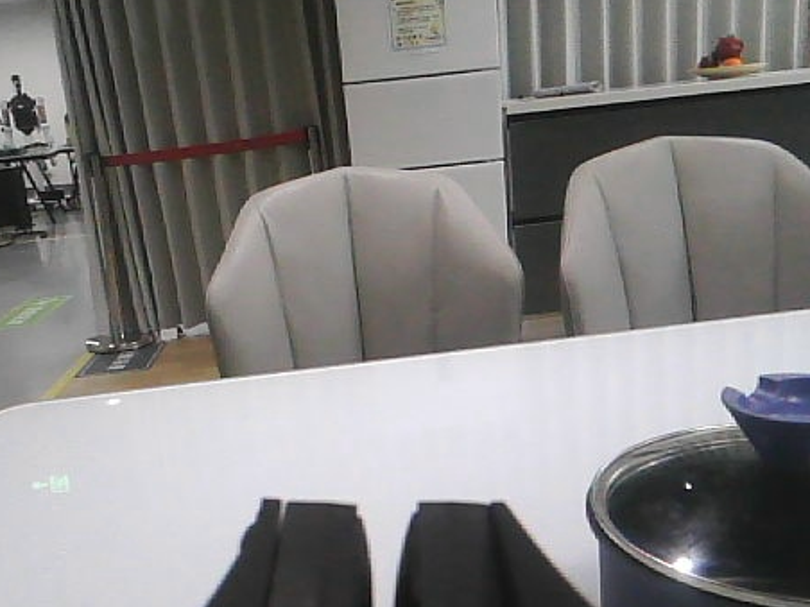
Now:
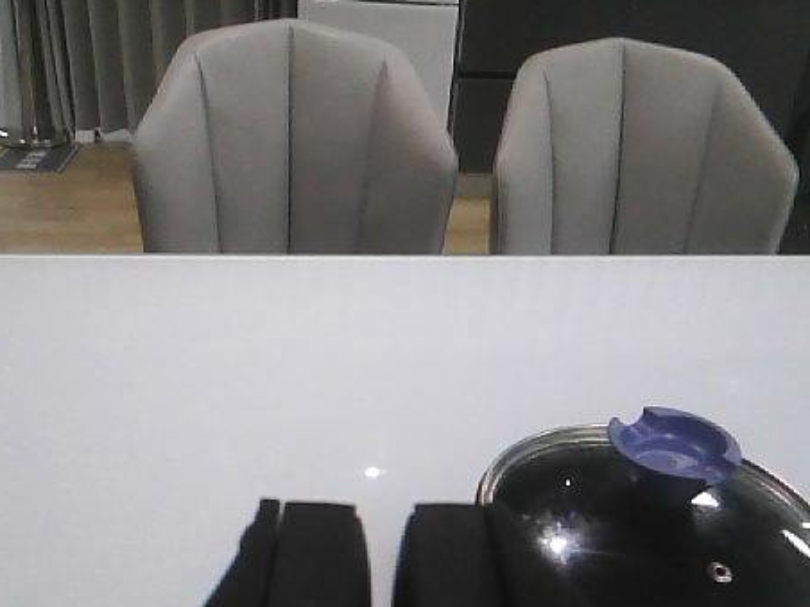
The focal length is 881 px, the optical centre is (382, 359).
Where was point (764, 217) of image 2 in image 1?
out of view
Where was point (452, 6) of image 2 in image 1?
[498, 161]
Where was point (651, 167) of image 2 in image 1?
[721, 251]
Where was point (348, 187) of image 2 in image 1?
[417, 310]
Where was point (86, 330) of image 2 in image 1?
[168, 447]
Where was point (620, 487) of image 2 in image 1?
[749, 466]
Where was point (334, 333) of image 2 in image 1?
[416, 420]
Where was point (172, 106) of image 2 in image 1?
[240, 255]
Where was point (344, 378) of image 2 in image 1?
[431, 456]
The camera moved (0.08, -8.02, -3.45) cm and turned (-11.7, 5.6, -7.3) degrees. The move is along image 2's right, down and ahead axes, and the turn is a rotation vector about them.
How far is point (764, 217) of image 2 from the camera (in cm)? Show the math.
Same point in image 1: out of view, so can't triangulate
Depth ≈ 129.7 cm
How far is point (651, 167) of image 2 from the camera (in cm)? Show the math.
Same point in image 1: (721, 251)
Lens distortion: small
With the camera's turn undone = (721, 251) rotated by (11.7, -5.6, 7.3) degrees = (660, 108)
Parallax in y = 108 − 167 = -59 px
Pixels from centre = 108 − 359 = -251 px
Depth = (focal length × move down − pixels from centre × move ahead) ÷ parallax = (881 × (-8.02) − (-251) × (-3.45)) ÷ (-59) = (-7065.62 − 865.95) ÷ (-59) = -7931.57 ÷ (-59) = 134.4 cm
